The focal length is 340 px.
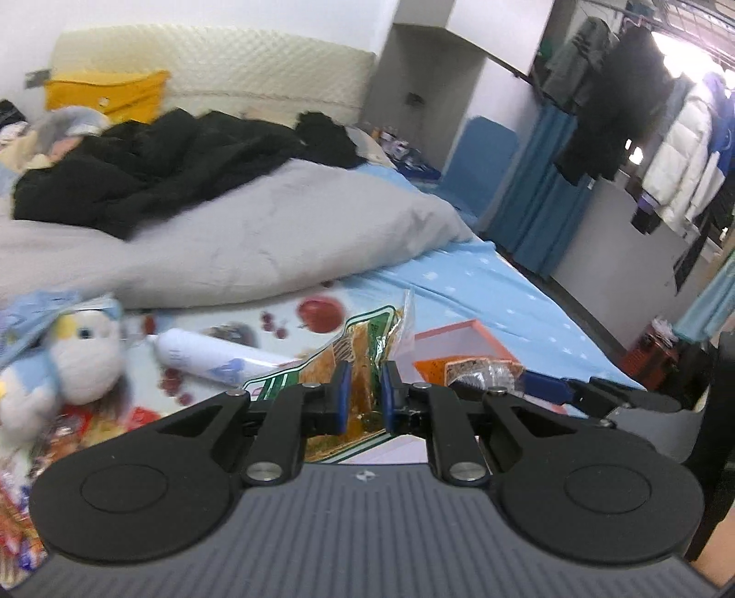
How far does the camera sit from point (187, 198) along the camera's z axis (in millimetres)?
619

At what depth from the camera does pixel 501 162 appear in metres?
1.639

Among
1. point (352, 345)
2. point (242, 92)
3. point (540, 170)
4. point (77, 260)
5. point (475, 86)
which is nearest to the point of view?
point (352, 345)

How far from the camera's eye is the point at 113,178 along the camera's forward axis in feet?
1.701

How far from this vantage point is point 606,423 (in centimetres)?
13.7

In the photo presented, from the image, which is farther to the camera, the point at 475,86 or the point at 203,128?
the point at 475,86

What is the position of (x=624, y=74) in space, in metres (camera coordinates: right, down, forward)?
(1.049, -0.871, 0.884)

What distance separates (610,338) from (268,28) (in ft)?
9.363

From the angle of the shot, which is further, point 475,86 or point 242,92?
point 475,86

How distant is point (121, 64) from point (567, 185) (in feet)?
9.005

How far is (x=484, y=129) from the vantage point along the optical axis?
1685mm

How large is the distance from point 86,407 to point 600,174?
73.78 inches

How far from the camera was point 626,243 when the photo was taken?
178.7cm

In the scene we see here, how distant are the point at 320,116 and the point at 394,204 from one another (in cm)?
93.1

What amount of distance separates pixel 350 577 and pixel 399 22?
2.173m

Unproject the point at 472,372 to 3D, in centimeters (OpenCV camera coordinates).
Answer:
(7.1, 5.7, 22.0)

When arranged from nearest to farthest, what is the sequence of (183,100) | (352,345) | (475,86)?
(352,345) < (183,100) < (475,86)

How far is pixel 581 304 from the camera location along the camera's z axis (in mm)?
2156

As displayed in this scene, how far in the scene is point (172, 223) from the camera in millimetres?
582

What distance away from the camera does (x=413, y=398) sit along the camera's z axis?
10.8cm

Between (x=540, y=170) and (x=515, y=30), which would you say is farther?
(x=540, y=170)

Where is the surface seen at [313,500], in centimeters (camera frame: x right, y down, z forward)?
(-0.9, 3.7, 5.2)

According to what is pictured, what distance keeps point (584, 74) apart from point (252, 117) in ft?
5.302
